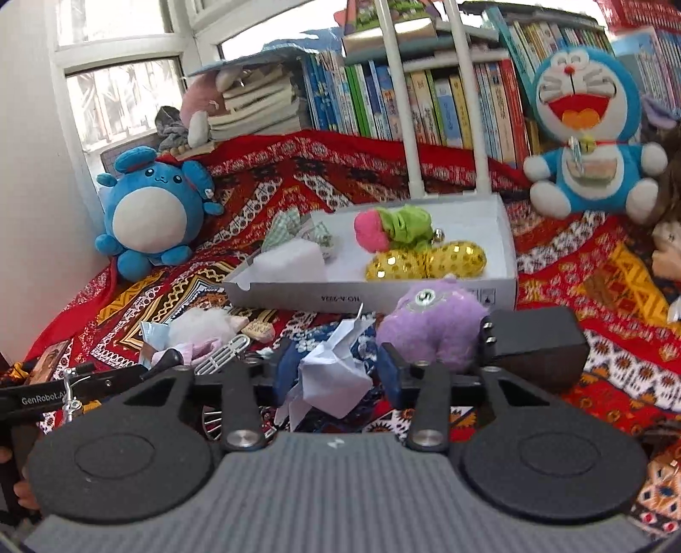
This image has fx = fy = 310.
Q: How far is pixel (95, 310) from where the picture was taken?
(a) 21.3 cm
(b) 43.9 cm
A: b
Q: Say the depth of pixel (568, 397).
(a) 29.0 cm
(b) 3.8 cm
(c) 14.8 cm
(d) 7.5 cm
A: c
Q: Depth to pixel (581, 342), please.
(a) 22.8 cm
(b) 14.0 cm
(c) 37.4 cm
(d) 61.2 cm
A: b
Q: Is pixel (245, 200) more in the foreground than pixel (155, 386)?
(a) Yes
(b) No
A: b
